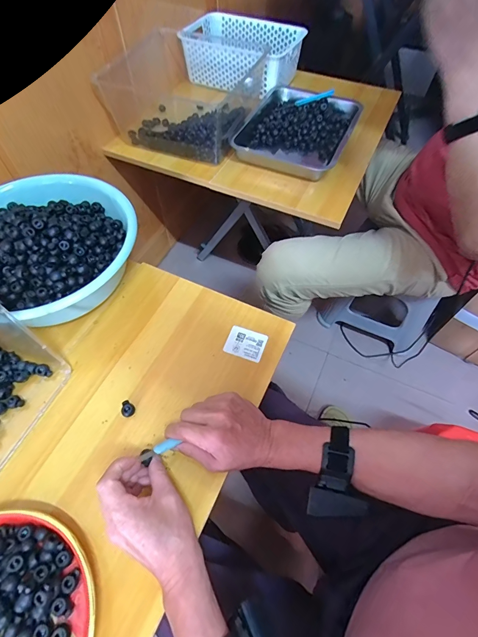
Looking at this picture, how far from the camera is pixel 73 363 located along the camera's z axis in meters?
0.498

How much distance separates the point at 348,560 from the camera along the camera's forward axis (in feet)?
1.462

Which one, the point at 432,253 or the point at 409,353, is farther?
the point at 409,353

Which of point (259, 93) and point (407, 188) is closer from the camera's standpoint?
point (407, 188)

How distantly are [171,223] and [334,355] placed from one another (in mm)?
694

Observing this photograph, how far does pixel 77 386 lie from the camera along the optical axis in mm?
480

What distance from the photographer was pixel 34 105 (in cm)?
61.8

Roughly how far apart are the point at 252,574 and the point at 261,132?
2.771ft

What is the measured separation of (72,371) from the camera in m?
0.488

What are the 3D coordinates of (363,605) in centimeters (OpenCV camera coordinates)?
(13.6, 31.4, 36.6)

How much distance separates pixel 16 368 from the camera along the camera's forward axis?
47.3cm

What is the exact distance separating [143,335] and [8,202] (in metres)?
0.334

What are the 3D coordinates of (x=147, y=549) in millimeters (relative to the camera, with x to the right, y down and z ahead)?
(-90, 226, 327)

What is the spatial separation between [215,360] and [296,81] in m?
0.902

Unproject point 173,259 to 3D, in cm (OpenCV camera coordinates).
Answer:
(-24.4, -21.9, 124.0)

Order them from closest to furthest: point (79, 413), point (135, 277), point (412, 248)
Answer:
point (79, 413) < point (135, 277) < point (412, 248)

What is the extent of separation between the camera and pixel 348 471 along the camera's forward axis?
15.06 inches

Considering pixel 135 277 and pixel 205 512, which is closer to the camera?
pixel 205 512

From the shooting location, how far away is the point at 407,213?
71.7 centimetres

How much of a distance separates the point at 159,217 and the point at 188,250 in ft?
0.532

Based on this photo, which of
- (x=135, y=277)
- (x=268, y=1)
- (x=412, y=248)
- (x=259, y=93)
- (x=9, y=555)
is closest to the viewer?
(x=9, y=555)

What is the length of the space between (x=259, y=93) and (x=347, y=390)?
33.00 inches

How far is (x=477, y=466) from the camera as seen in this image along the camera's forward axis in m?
0.325
